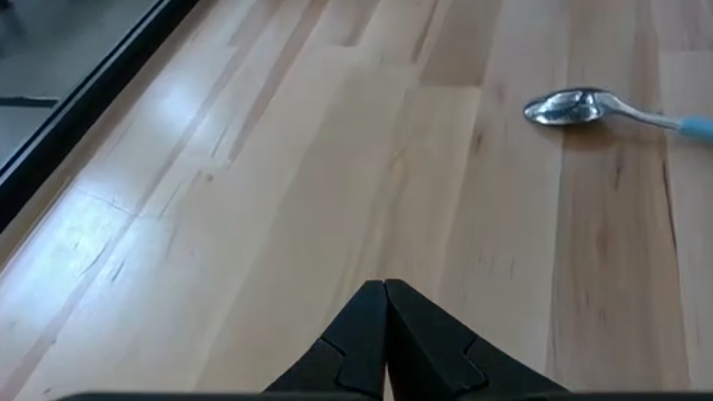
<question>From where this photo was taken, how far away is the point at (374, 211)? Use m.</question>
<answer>0.224 m</answer>
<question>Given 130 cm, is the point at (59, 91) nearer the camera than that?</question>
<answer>No</answer>
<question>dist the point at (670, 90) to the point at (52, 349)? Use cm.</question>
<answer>33.0 cm</answer>
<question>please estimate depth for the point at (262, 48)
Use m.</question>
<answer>0.348 m</answer>
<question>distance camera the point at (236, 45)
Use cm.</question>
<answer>35.9 cm</answer>
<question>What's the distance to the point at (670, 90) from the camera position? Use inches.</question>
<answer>9.1 in</answer>
